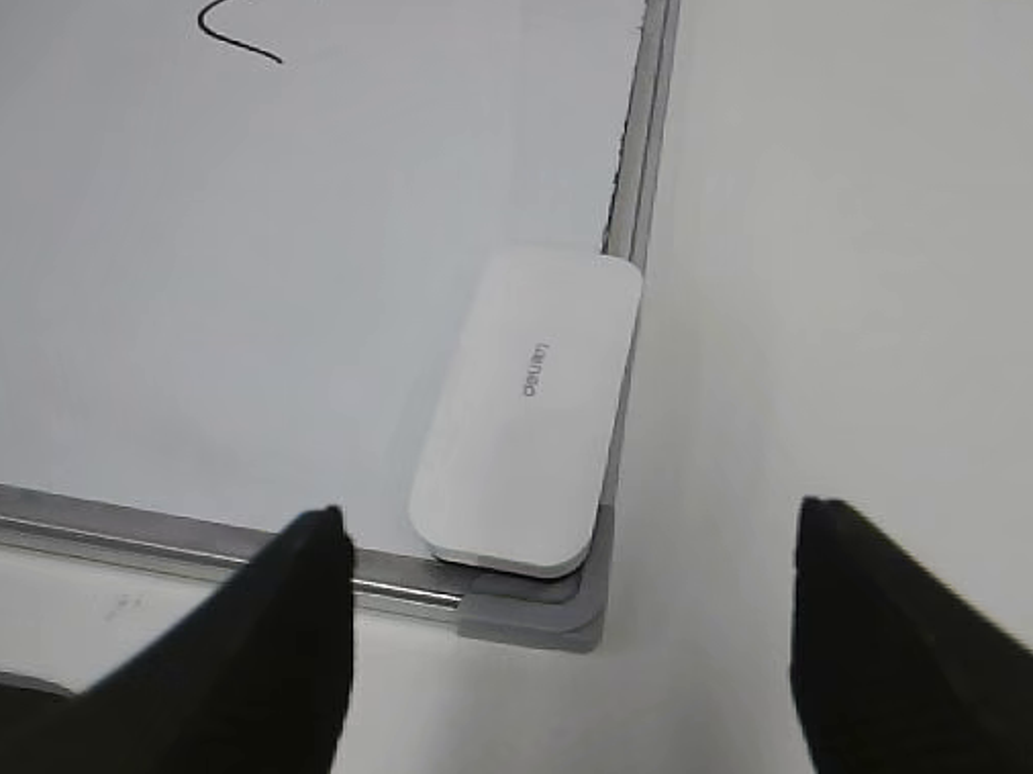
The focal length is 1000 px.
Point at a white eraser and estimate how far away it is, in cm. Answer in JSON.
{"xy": [529, 409], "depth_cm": 34.3}
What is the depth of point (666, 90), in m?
0.502
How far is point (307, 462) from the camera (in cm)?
35.6
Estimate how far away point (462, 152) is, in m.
0.457
